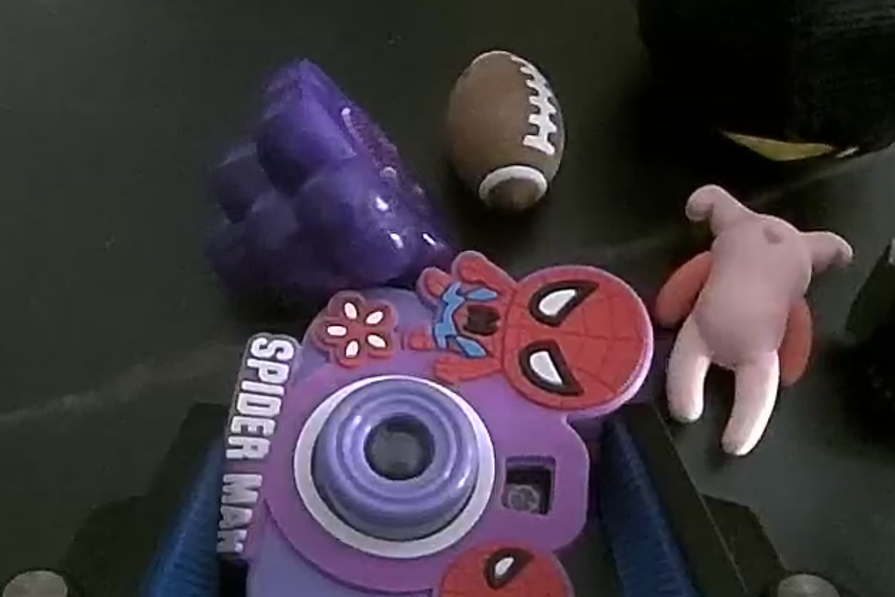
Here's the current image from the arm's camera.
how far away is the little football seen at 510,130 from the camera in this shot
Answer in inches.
6 in
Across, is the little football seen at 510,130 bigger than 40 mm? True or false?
false
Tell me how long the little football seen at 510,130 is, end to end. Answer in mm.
28 mm
